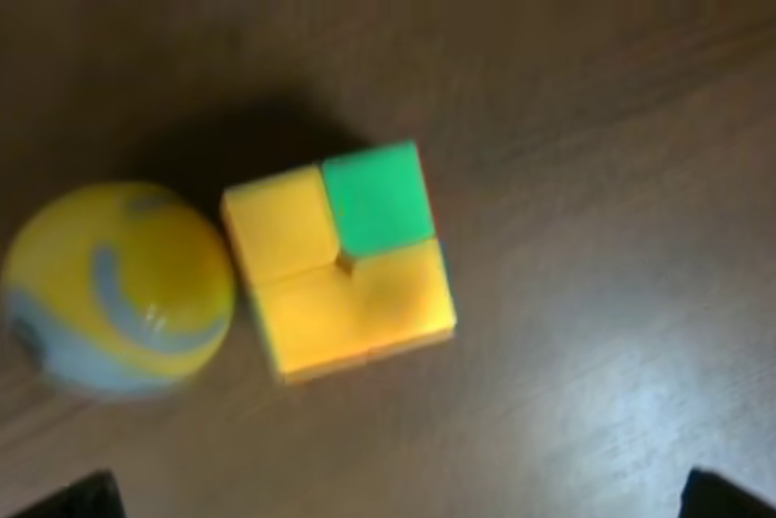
how should the end effector move to reach the cube @ 343,253, relative to itself
Report lengths in metres. Tell me briefly.
=> It's 0.011 metres to the left, 0.025 metres up and 0.058 metres forward.
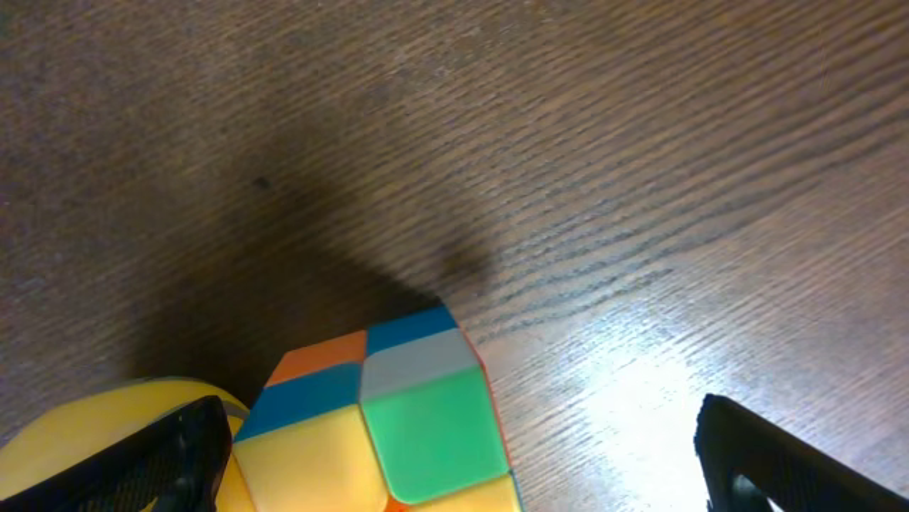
how should the end effector move to reach the multicoloured cube @ 384,418, relative to itself
Report lengths in metres. Tell me briefly.
=> It's 0.012 metres to the left, 0.008 metres up and 0.007 metres back.
